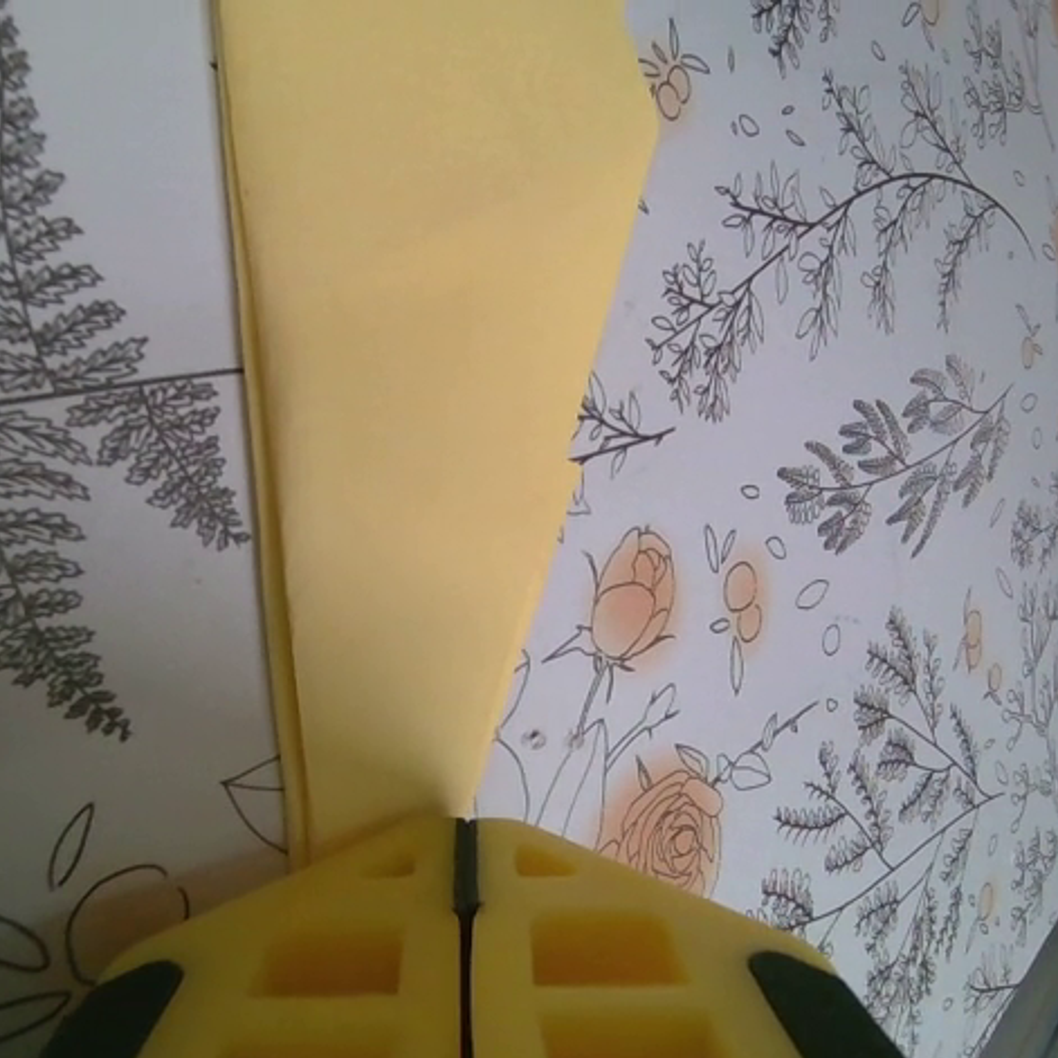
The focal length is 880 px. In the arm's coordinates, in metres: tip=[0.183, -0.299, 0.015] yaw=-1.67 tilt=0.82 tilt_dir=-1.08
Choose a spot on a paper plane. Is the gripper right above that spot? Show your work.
Paper plane: at (418, 338)
Spot straight below the gripper: (437, 849)
Error right in the picture ≈ -0.005 m
Error up in the picture ≈ 0.056 m
Picture right, in the arm's axes = (cos(yaw), sin(yaw)) = (cos(-1.67), sin(-1.67)) = (-0.099, -0.995)
Picture up, in the arm's axes = (-sin(yaw), cos(yaw)) = (0.995, -0.099)
Move = error right × picture right + error up × picture up = -0.005 × (-0.099, -0.995) + 0.056 × (0.995, -0.099) = (0.056, -0.001) m
New position = tip + move = (0.183, -0.299) + (0.056, -0.001) = (0.239, -0.300) m
Distance to move = √(0.056² + (-0.001)²) = 0.056 m
Lined up (within 0.02 m)? 0.056 ≥ 0.02, so no
